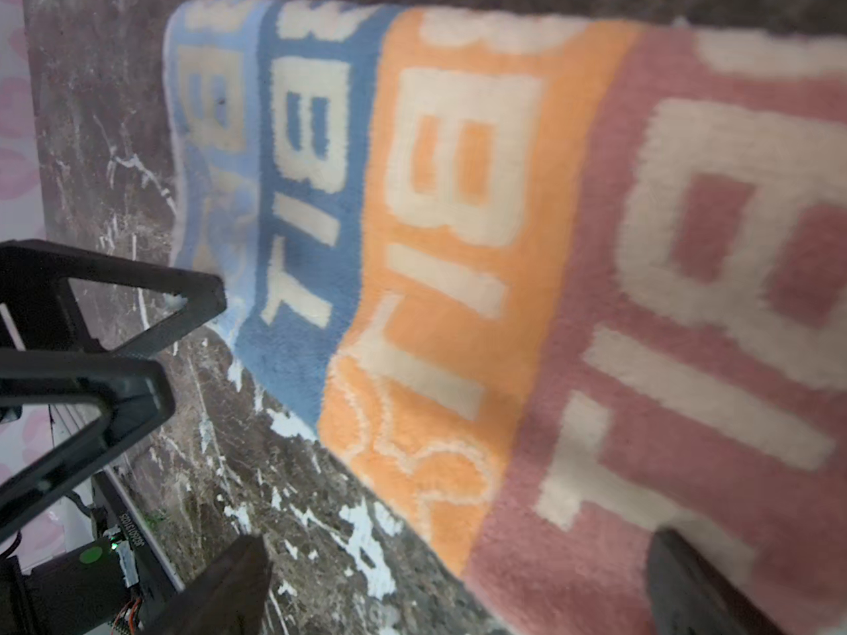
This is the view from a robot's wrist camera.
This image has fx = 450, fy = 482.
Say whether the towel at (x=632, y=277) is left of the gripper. no
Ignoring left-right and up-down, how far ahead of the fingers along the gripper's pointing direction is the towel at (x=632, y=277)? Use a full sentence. Looking down the gripper's axis, the fingertips are behind the towel at (x=632, y=277) by 19mm.
